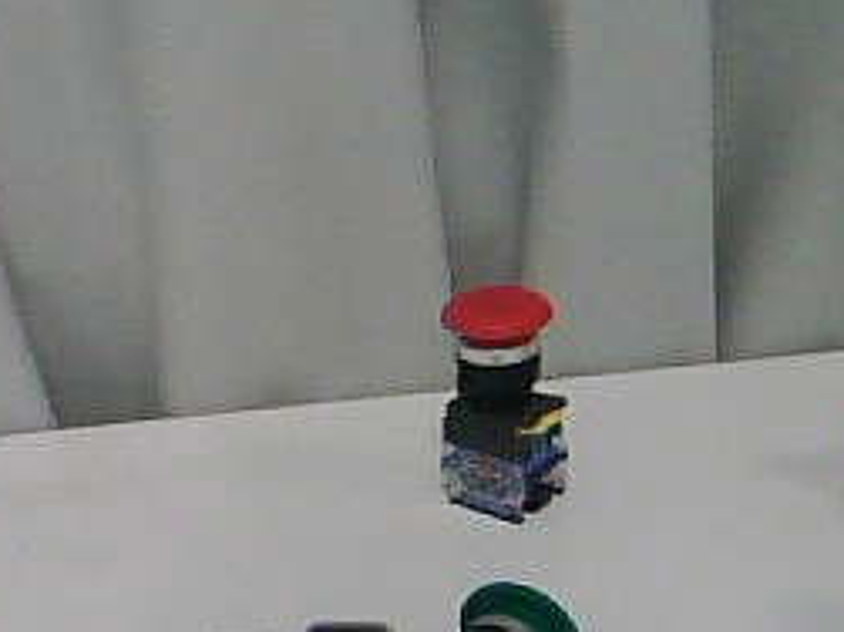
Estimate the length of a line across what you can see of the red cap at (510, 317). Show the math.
Actual size ≈ 3.8 cm
Endpoints: (442, 317), (553, 317)
Size in the image = 553 − 442 = 111 px
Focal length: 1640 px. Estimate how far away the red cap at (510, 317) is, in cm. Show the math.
Depth = focal length × actual size / size in the image = 1640 × 3.8 / 111 = 56.1 cm
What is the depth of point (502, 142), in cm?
65.4
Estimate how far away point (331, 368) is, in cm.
68.5
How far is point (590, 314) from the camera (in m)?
0.674
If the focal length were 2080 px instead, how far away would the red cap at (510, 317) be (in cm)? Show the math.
Depth = focal length × actual size / size in the image = 2080 × 3.8 / 111 = 71.2 cm
